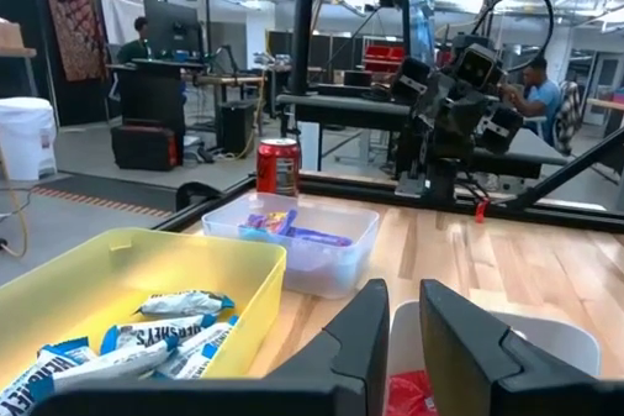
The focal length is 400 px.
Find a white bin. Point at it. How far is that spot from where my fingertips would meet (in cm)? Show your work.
Where the fingertips would meet: at (405, 296), depth ≈ 11.0 cm
White bin: at (21, 112), depth ≈ 315.2 cm
Ahead = object depth - fingertip depth = 315.2 - 11.0 = 304.2 cm
Right of the fingertips ≈ -277.5 cm
Down from the fingertips ≈ -92.1 cm
Distance = √(ahead² + right² + down²) = √(304.2² + (-277.5)² + (-92.1)²) = 421.9 cm
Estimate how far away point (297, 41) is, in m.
1.093
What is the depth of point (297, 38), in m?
1.091
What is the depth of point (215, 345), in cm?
32.6
